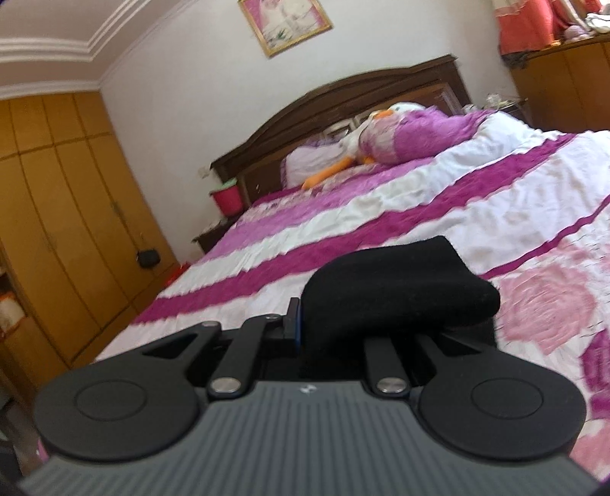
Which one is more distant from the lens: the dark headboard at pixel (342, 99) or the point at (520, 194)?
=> The farther one is the dark headboard at pixel (342, 99).
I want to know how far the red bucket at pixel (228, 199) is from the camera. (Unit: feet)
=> About 7.1 ft.
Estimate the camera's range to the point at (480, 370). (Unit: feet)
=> Somewhere near 0.2 ft.
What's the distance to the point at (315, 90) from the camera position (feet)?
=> Somewhere near 6.3 ft.
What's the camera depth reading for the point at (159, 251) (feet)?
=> The depth is 8.2 ft.
